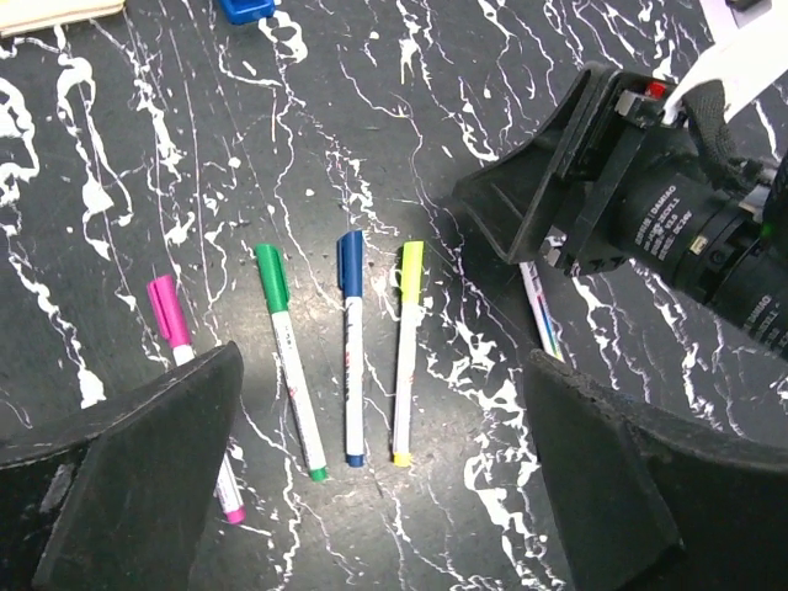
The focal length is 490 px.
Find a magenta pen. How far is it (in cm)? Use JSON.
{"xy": [163, 294], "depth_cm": 26.4}
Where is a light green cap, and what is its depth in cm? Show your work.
Pixel: (269, 255)
Edges: (266, 244), (281, 311)
Apparent size = √((281 - 266)² + (311 - 244)²) = 69 px
Real size ≈ 4.0 cm
Distance from the camera = focal length × real size / apparent size = 490 × 4.0 / 69 = 28.4 cm
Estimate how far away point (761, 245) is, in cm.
18.3
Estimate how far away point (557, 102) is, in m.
0.368
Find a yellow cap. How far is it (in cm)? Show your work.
Pixel: (414, 249)
Edges: (409, 302), (414, 241)
Apparent size = √((414 - 409)² + (302 - 241)²) = 61 px
Real size ≈ 3.9 cm
Distance from the camera = focal length × real size / apparent size = 490 × 3.9 / 61 = 31.3 cm
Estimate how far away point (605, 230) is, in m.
0.235
